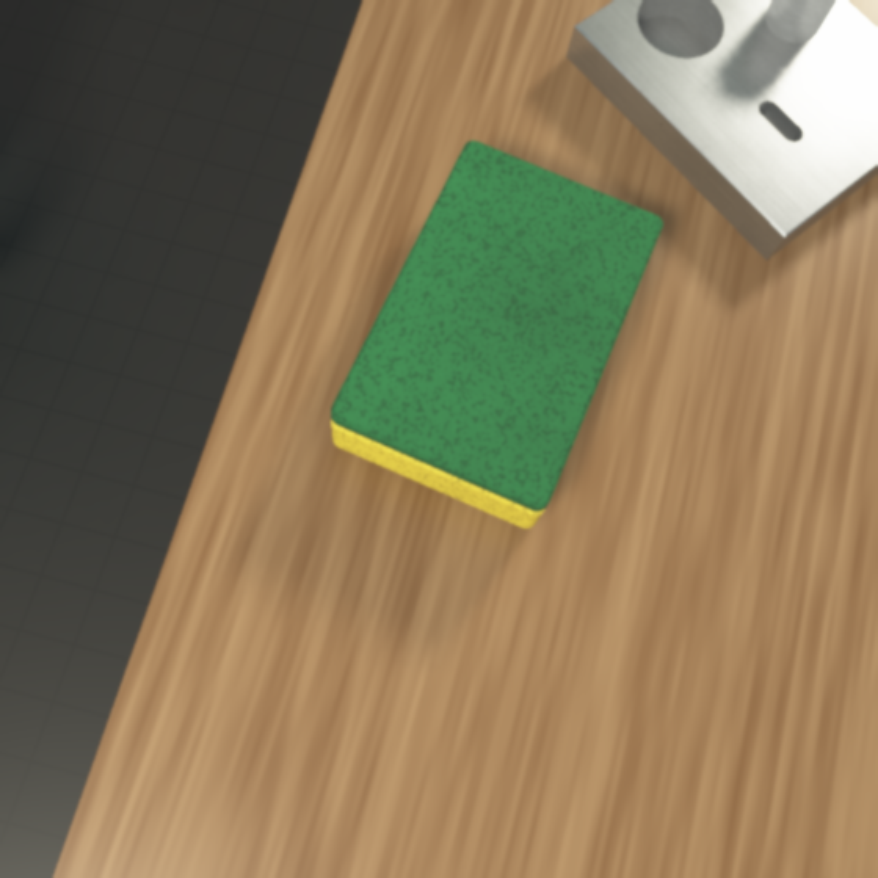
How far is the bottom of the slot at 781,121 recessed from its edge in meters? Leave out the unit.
0.007
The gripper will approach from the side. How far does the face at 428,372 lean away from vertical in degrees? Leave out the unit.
90
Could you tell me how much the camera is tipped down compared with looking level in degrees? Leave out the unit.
71
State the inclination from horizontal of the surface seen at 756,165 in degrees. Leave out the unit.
0
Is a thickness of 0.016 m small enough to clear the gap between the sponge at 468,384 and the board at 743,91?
Yes.
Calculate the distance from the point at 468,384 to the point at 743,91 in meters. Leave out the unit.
0.139
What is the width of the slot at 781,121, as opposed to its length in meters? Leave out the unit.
0.007
